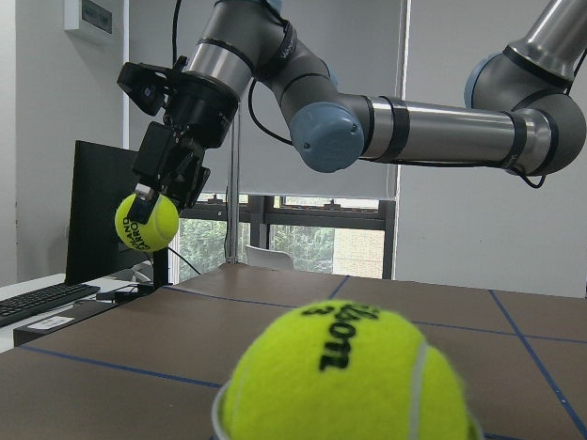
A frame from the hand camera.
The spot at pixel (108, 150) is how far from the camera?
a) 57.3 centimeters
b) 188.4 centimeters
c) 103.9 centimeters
c) 103.9 centimeters
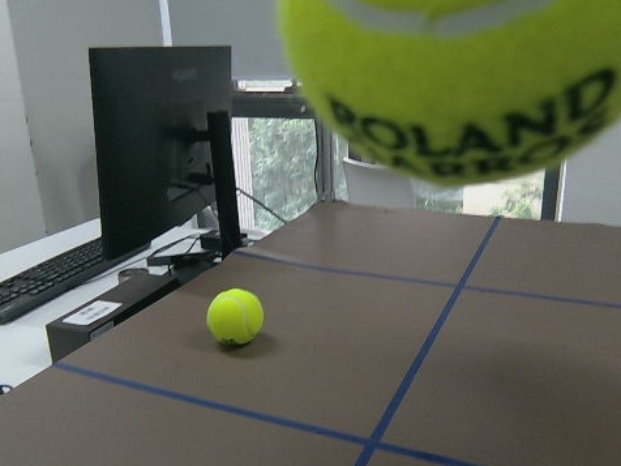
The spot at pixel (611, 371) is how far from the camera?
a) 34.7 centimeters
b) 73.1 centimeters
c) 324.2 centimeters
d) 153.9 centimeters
b) 73.1 centimeters
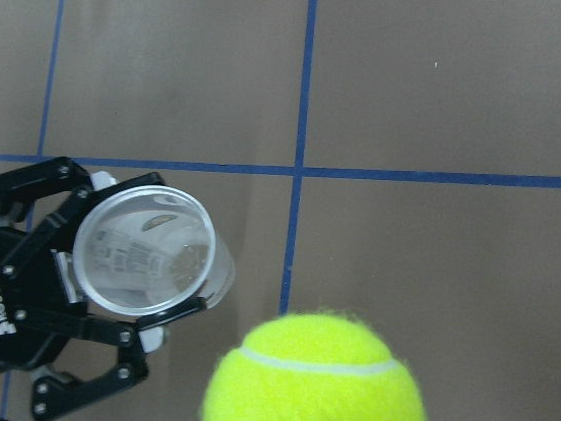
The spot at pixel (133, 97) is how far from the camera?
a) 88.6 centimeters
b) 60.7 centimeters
b) 60.7 centimeters
